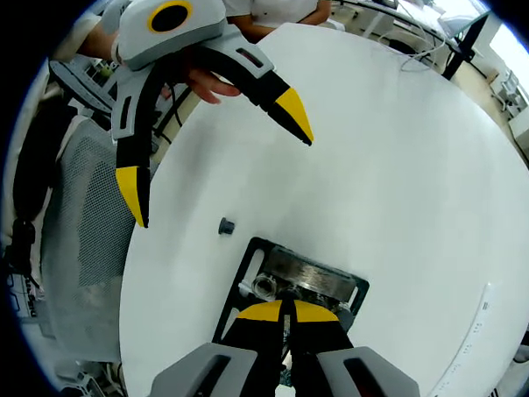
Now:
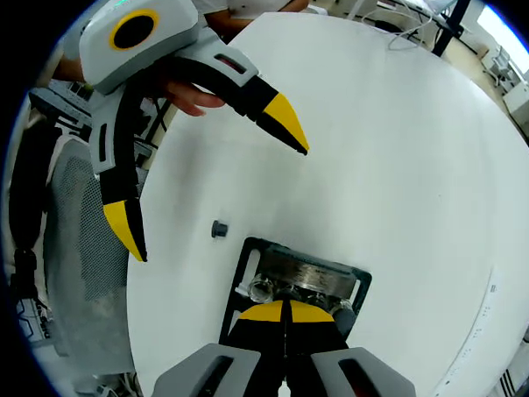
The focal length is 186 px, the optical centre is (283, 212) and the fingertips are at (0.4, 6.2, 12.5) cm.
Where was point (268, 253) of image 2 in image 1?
[273, 252]
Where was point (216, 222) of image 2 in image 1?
[224, 219]
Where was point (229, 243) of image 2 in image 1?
[234, 241]
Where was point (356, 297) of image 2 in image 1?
[353, 302]
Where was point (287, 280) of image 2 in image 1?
[290, 279]
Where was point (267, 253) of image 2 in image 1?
[272, 252]
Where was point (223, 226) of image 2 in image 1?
[231, 224]
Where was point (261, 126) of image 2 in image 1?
[271, 116]
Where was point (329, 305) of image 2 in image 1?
[328, 306]
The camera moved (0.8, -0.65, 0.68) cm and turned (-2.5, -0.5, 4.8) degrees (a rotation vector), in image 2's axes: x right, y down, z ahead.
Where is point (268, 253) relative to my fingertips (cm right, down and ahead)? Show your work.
Match in image 1: (273, 252)
Lens distortion: small
Without the rotation = (273, 252) rotated by (2.5, 0.5, -4.8) degrees = (278, 244)
Shift in x = 278 - 268 = 10 px
Pixels from centre = 278 - 283 = -5 px
Depth = (focal length * move right - pixels from centre * move ahead) / shift = (186 * 0.8 - (-5) * 0.68) / 10 = (148.8 - (-3.4)) / 10 = 152.2 / 10 = 15.2 cm
Right of the camera: about -1.3 cm
Down from the camera: about 3.5 cm
From the fingertips = (right, down, depth) - fingertips = (-1.3, 3.5, 15.2) - (0.4, 6.2, 12.5) = (-1.7, -2.7, 2.7) cm
Is that point where the fingertips would close? no
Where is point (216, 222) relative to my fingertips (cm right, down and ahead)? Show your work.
Match in image 1: (224, 219)
Lens distortion: small
Without the rotation = (224, 219) rotated by (2.5, 0.5, -4.8) degrees = (226, 216)
Shift in x = 226 - 216 = 10 px
Pixels from centre = 226 - 283 = -57 px
Depth = (focal length * move right - pixels from centre * move ahead) / shift = (186 * 0.8 - (-57) * 0.68) / 10 = (148.8 - (-38.76)) / 10 = 187.56 / 10 = 18.8 cm
Right of the camera: about -7.1 cm
Down from the camera: about 1.1 cm
From the fingertips = (right, down, depth) - fingertips = (-7.1, 1.1, 18.8) - (0.4, 6.2, 12.5) = (-7.5, -5.1, 6.3) cm
Is that point where the fingertips would close? no
